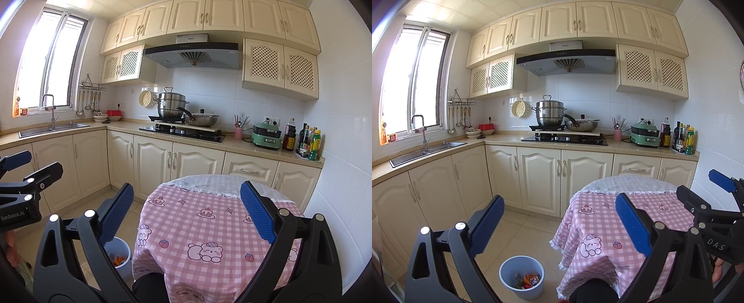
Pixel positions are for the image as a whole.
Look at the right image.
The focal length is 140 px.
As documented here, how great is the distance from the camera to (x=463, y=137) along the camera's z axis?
1.59 metres

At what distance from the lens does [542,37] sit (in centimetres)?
104.3

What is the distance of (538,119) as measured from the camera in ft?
4.56

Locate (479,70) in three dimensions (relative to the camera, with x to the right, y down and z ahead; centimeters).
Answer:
(-106.9, -114.8, 145.0)

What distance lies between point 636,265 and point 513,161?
124.7 cm

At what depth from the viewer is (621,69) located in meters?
1.05

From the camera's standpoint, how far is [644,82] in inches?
40.23

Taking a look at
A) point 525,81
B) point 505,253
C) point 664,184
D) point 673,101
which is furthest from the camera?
point 525,81

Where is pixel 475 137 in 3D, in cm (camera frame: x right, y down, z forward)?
(-104.2, -22.4, 155.5)

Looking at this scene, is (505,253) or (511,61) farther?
(511,61)

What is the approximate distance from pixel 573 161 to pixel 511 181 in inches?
26.42

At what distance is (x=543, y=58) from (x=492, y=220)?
52.19 inches

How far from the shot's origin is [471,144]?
1157 mm

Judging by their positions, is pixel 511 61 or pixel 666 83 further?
pixel 511 61

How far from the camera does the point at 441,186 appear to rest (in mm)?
839

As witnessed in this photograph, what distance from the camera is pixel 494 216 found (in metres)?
0.10

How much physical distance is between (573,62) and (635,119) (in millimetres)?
899
